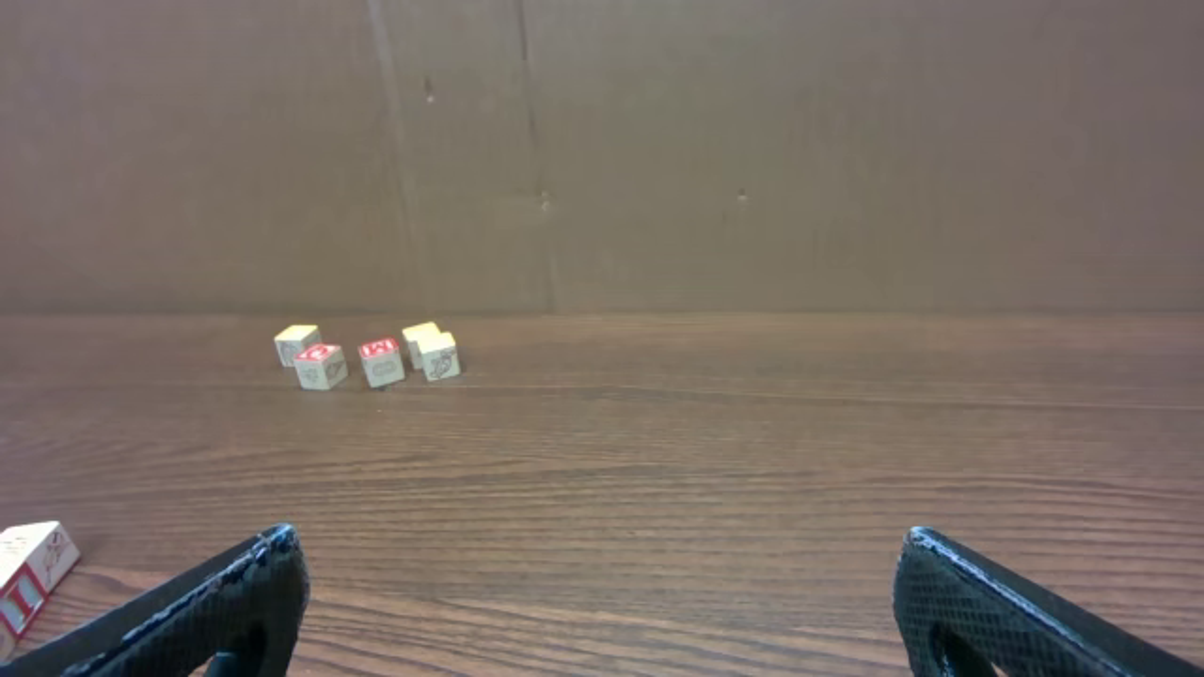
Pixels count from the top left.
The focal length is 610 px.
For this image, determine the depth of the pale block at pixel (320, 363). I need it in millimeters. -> 527 millimeters.
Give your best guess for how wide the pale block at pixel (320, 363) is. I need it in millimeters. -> 43 millimeters.
